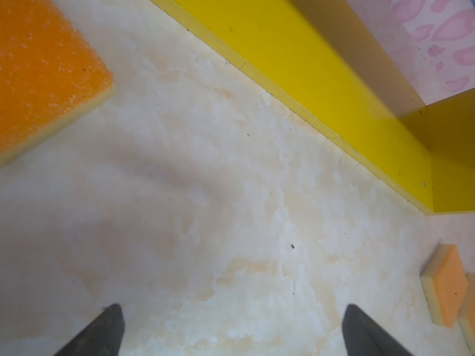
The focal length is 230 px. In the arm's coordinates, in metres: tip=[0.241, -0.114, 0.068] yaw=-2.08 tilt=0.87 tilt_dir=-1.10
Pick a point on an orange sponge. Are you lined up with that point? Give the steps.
Orange sponge: pixel (444, 275)
Where the gripper would land if lowered vertically: (174, 292)
Error right in the picture ≈ 0.403 m
Error up in the picture ≈ -0.018 m, ignoring height (the point only appears above the landing spot because of the viewpoint)
Picture right, in the arm's axes = (cos(yaw), sin(yaw)) = (cos(-2.08), sin(-2.08)) = (-0.487, -0.873)
Picture up, in the arm's axes = (-sin(yaw), cos(yaw)) = (0.873, -0.487)
Move = error right × picture right + error up × picture up = 0.403 × (-0.487, -0.873) + (-0.018) × (0.873, -0.487) = (-0.212, -0.343) m
New position = tip + move = (0.241, -0.114) + (-0.212, -0.343) = (0.029, -0.457) m
Distance to move = √((-0.212)² + (-0.343)²) = 0.403 m
Lined up (within 0.02 m)? 0.403 ≥ 0.02, so no
